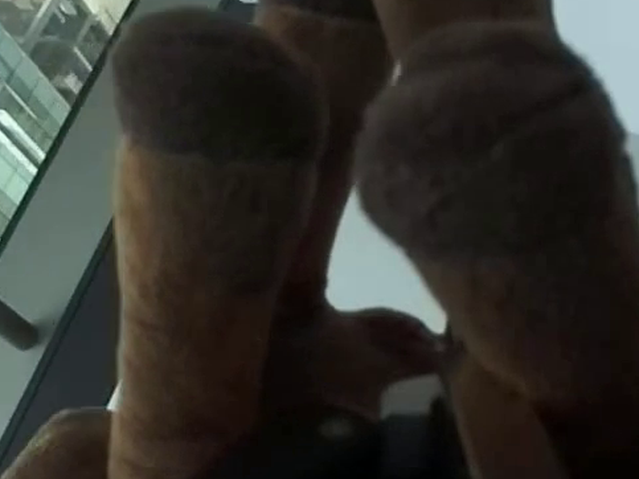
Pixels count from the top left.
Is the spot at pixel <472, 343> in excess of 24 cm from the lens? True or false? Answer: false
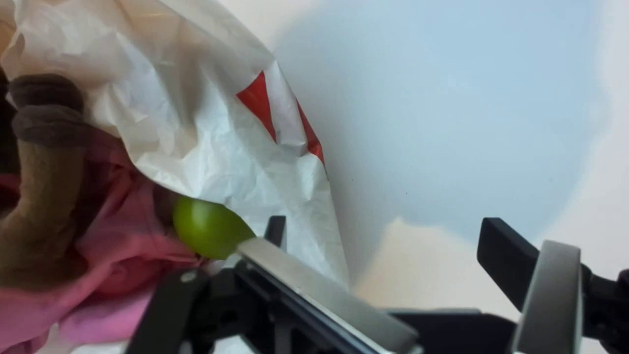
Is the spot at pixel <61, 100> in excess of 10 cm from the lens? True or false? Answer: true
